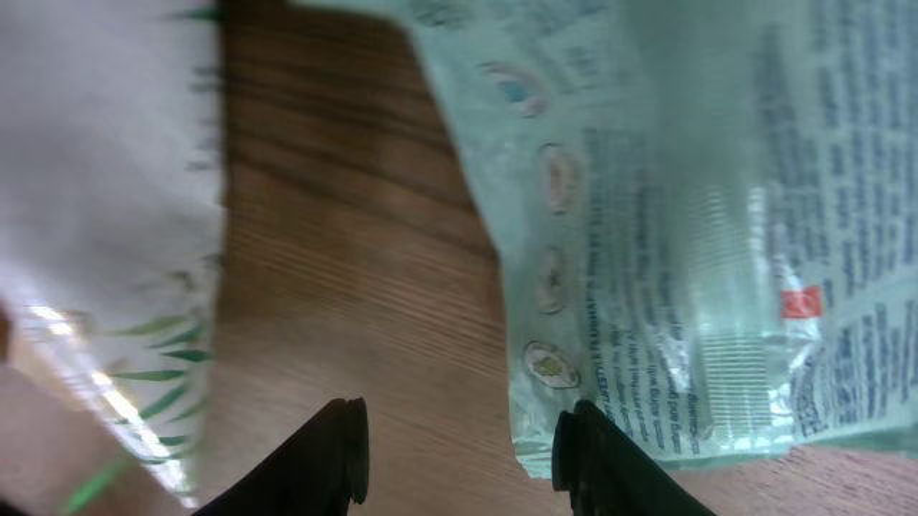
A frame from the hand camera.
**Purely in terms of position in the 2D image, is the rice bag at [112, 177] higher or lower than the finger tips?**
Higher.

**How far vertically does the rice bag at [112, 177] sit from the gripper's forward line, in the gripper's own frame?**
Up by 5 cm.

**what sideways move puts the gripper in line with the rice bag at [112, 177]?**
Left by 7 cm.

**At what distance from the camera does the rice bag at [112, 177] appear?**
10 cm.

